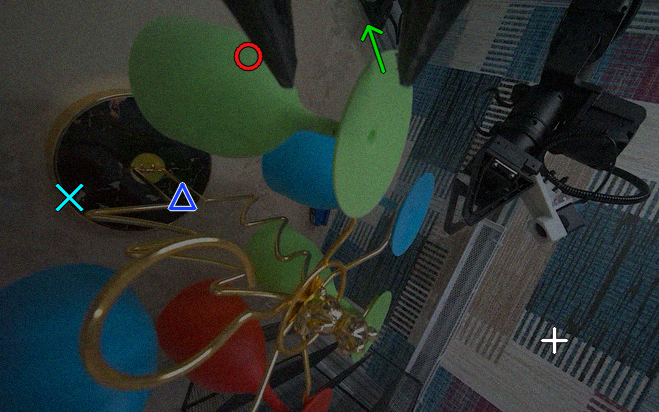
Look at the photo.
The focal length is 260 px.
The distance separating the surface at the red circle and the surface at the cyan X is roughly 10.1 inches.
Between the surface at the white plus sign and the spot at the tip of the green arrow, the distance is 28.9 inches.
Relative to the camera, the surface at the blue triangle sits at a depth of 14.6 inches.
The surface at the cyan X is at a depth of 11.1 inches.
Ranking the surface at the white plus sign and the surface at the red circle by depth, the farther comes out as the surface at the white plus sign.
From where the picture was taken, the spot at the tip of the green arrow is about 22.2 inches away.
